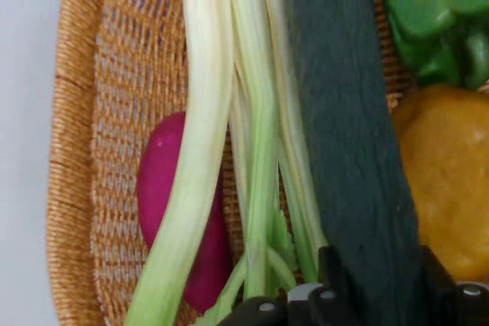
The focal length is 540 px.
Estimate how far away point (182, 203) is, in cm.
25.7
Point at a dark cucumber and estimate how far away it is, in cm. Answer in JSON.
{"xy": [361, 186], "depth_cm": 17.9}
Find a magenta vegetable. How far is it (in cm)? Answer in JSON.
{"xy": [212, 263], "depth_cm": 28.3}
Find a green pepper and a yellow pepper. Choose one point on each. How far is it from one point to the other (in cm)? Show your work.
Green pepper: pixel (457, 42), depth ~ 24.3 cm
Yellow pepper: pixel (453, 131), depth ~ 22.9 cm
Gap in the image plane ~ 4.1 cm
Depth gap = 24.3 - 22.9 = 1.4 cm
Distance = sqrt(gap in the image plane**2 + depth gap**2) = sqrt(4.1**2 + 1.4**2) = 4.3 cm
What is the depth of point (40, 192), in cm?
44.3
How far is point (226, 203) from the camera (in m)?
0.322
